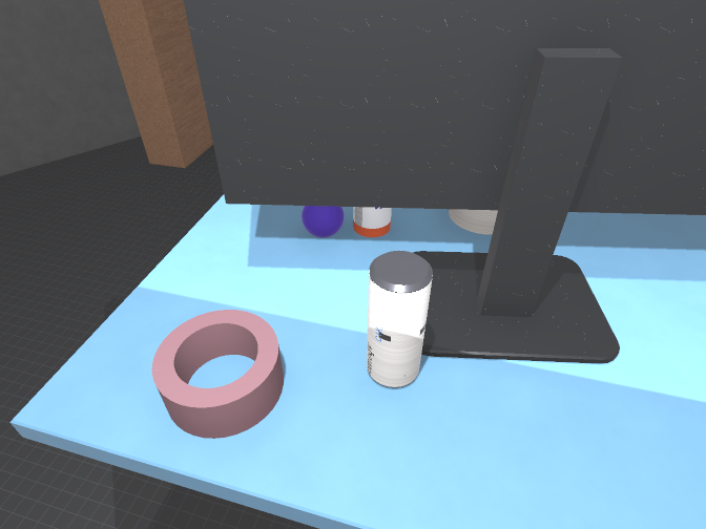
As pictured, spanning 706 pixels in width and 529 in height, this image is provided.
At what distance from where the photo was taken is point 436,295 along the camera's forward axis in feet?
1.753

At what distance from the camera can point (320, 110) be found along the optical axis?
0.398m

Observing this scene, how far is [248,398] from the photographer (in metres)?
0.389

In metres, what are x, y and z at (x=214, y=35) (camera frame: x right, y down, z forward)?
(-0.110, -0.183, 0.363)

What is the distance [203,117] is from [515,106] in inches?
101.36

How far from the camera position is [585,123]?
367 millimetres

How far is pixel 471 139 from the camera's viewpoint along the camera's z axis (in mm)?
408

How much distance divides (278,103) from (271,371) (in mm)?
235

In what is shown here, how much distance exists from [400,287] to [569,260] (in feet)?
1.060

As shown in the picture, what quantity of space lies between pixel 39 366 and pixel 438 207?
1582mm

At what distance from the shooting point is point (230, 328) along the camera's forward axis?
0.453 metres

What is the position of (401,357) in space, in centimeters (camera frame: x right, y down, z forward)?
(4.4, 8.4, 41.4)

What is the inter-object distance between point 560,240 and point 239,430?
18.99 inches

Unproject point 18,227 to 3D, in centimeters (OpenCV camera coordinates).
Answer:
(-157.3, -17.5, 212.0)

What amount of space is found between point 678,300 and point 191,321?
54.7 centimetres

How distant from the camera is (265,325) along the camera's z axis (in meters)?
0.446

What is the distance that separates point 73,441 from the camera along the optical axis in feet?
1.331

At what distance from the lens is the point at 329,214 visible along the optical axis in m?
0.600
